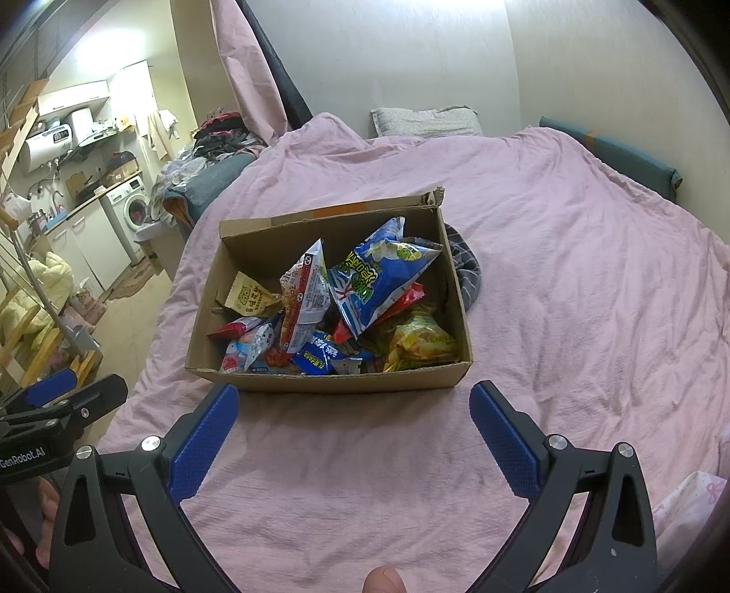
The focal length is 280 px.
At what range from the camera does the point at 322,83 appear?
1.250 meters

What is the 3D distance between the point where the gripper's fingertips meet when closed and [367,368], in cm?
15.5

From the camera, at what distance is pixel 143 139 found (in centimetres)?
195.0

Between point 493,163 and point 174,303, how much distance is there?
3.235 ft

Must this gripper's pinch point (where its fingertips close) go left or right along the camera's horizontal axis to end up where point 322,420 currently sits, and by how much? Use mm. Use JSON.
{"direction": "left", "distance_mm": 33}

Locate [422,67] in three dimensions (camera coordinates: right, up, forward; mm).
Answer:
(400, 1366, 1165)

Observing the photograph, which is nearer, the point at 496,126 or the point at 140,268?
the point at 496,126

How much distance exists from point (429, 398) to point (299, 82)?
172.7 cm

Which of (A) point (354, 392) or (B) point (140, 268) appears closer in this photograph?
(A) point (354, 392)

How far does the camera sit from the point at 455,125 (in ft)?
4.171

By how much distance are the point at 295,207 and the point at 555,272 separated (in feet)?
1.964

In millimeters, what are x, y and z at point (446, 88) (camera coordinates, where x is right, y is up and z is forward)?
(549, 1269, 1240)

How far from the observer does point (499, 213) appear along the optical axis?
1.724ft

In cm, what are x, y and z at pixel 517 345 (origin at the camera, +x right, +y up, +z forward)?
(19.9, -5.2, 29.9)

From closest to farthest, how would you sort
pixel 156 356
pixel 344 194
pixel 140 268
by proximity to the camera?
pixel 156 356 → pixel 344 194 → pixel 140 268

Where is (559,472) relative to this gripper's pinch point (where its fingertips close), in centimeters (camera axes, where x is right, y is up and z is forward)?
(5.3, -0.8, -8.1)

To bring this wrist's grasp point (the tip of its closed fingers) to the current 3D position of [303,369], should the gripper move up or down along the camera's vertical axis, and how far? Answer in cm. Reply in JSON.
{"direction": "down", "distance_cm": 2.5}

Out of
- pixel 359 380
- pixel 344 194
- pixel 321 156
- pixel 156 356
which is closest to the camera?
pixel 359 380

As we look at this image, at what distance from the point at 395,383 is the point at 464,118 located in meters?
1.635

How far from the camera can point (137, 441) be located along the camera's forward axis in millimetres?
255

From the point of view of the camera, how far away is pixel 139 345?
121.3 cm

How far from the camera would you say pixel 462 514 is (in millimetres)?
175

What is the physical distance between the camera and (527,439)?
0.064 m

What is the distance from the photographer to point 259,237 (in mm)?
340

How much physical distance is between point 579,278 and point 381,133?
137.3 centimetres

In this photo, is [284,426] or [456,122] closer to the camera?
[284,426]

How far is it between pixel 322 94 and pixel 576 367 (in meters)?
1.720
